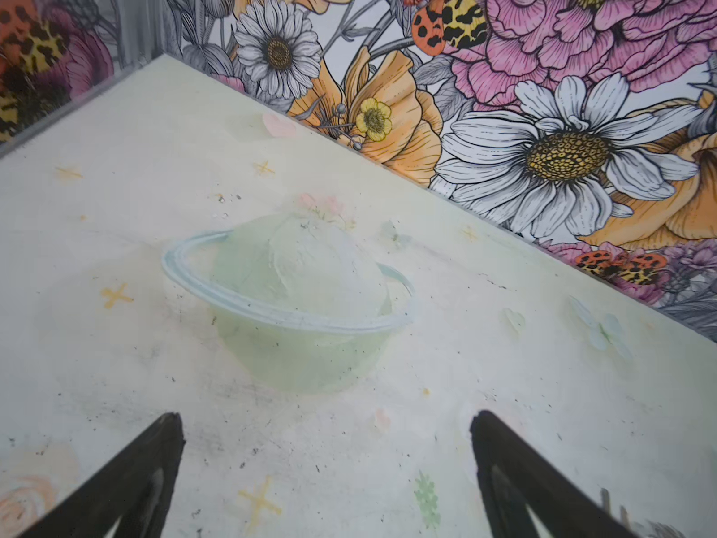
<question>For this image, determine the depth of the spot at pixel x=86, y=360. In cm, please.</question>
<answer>20.1 cm</answer>
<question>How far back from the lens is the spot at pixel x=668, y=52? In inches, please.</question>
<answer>15.0 in</answer>
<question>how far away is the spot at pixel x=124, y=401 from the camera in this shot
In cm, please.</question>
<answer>20.1 cm</answer>
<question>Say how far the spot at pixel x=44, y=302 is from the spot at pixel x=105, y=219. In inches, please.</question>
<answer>3.3 in</answer>
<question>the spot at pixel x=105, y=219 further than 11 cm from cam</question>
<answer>yes</answer>
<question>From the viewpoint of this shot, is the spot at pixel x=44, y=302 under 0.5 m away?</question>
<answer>yes</answer>
